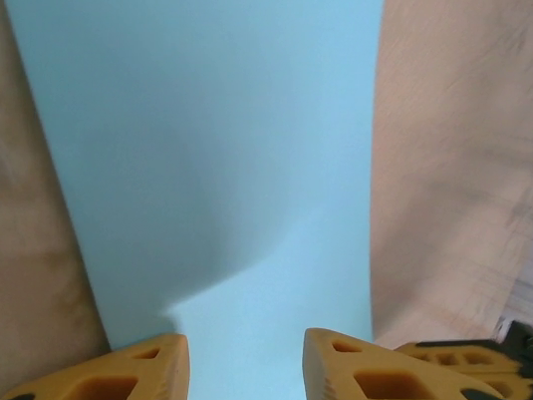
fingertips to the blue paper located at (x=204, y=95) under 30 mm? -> No.
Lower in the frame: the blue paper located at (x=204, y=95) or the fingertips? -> The fingertips.
